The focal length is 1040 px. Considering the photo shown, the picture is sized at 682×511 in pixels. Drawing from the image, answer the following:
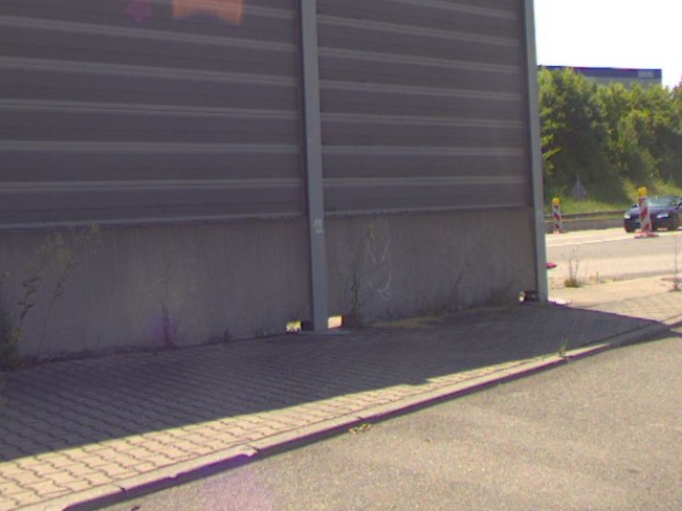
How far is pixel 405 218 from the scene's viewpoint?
1170 cm

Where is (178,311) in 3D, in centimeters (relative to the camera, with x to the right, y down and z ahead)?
(-145, 49, 933)

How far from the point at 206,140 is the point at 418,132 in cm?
313

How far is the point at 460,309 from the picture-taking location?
40.2 feet

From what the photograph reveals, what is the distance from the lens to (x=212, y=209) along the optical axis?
9.69 metres

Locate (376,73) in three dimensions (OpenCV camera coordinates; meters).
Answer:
(0.38, -1.90, 11.43)

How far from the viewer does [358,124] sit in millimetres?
11194

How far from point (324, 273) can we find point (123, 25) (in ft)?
10.8

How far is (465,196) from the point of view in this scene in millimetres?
12580

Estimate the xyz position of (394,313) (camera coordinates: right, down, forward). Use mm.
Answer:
(542, 585, 11495)

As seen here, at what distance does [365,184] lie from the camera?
1126 centimetres

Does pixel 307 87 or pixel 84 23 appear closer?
pixel 84 23

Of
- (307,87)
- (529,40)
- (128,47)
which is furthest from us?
(529,40)

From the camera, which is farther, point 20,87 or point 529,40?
point 529,40

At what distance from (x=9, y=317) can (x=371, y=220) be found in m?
4.45

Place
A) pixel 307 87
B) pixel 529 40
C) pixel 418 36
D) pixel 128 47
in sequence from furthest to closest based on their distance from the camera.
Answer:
pixel 529 40 → pixel 418 36 → pixel 307 87 → pixel 128 47

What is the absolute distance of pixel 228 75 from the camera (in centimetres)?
983

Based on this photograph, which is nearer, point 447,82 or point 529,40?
point 447,82

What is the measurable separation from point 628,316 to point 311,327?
10.6 ft

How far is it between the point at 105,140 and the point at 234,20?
1945mm

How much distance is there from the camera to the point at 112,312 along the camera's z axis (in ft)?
28.8

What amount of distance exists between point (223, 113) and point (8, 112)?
2346mm

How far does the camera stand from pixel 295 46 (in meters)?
10.5
